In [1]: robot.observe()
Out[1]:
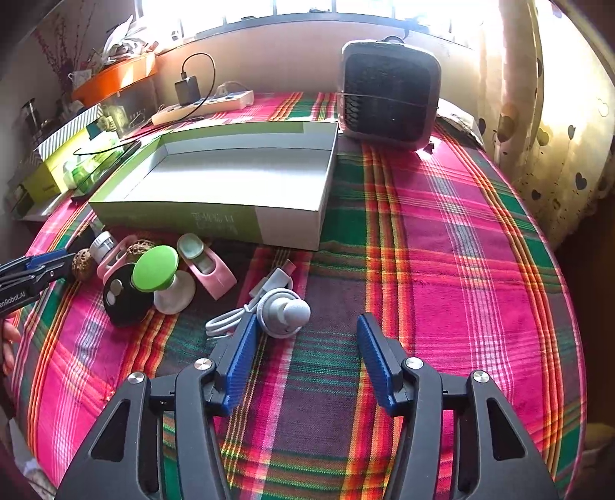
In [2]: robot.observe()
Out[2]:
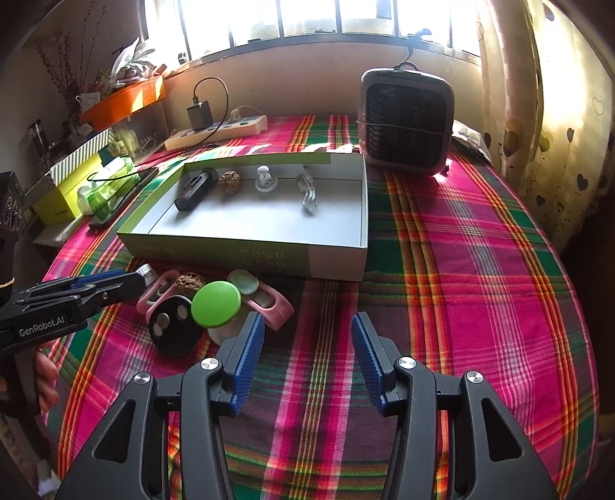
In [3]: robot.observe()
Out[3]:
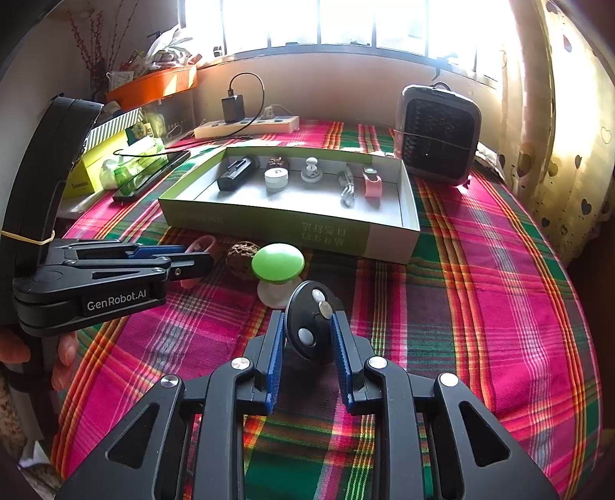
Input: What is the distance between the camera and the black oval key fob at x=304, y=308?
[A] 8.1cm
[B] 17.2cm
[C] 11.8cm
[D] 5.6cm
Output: C
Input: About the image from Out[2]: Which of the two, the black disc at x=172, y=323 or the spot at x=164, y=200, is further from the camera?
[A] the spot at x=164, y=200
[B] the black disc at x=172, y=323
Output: A
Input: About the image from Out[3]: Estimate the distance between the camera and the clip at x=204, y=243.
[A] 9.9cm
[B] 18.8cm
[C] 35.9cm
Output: B
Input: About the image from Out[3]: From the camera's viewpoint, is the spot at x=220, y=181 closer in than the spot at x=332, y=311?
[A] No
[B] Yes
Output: A
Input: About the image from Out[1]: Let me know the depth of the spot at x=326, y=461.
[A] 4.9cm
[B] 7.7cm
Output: B
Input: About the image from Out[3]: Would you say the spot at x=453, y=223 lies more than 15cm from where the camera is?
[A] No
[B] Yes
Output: B
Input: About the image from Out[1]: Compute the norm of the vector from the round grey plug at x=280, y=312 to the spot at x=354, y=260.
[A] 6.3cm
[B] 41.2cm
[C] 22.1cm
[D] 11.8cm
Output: A
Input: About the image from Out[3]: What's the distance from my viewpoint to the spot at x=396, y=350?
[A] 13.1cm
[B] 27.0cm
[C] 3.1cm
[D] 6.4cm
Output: A
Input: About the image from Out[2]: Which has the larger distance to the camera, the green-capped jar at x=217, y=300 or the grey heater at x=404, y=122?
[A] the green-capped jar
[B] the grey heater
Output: B
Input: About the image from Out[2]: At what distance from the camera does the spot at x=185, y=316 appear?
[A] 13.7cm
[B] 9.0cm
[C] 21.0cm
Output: A
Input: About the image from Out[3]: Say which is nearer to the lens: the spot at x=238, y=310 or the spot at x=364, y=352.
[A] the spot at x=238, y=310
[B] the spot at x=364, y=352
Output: B
